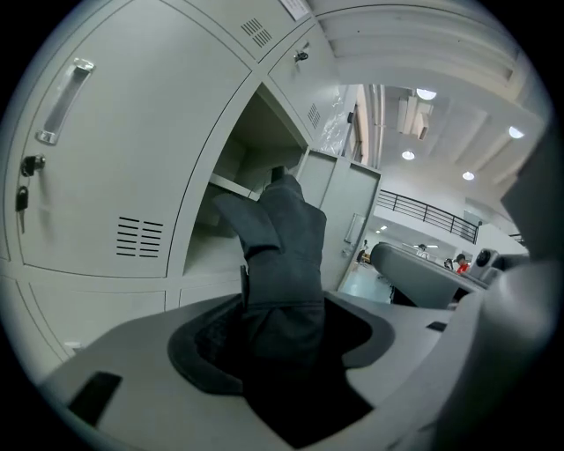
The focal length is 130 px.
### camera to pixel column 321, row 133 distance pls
412 millimeters

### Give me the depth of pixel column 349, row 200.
369 millimeters

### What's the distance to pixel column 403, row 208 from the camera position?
4263 millimeters

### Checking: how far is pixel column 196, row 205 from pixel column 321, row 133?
462 millimeters

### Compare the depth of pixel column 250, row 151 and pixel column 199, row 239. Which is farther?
pixel column 250, row 151

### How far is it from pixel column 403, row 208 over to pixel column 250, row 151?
6244 millimeters

